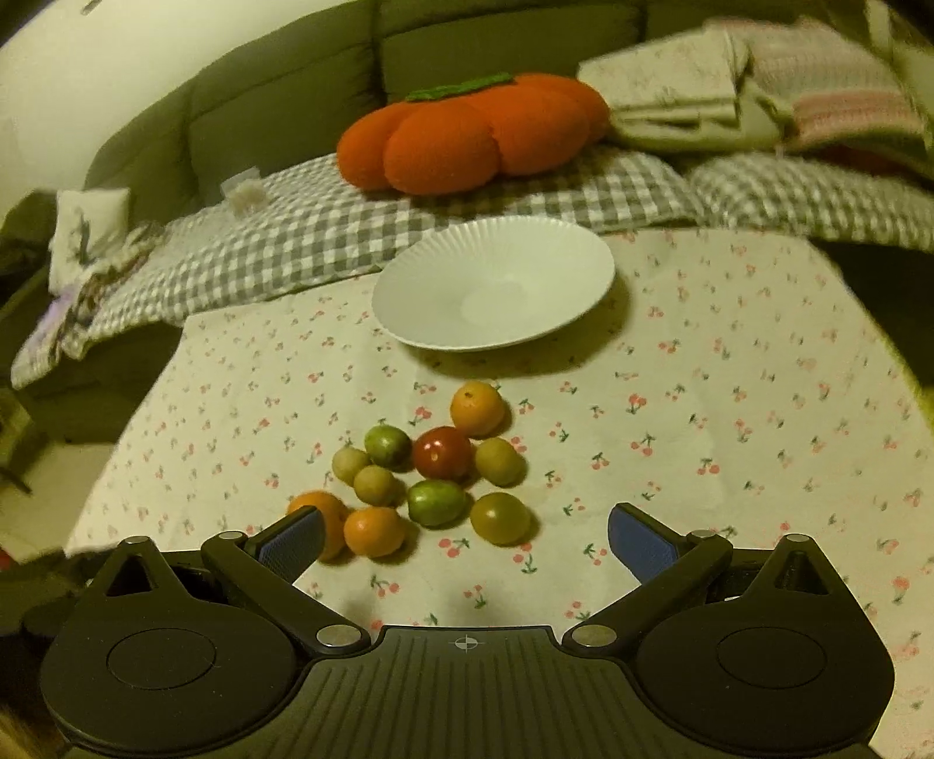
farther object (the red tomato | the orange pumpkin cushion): orange pumpkin cushion
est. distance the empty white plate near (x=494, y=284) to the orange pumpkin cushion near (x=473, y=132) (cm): 17.1
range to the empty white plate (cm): 40.9
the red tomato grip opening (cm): 3.8
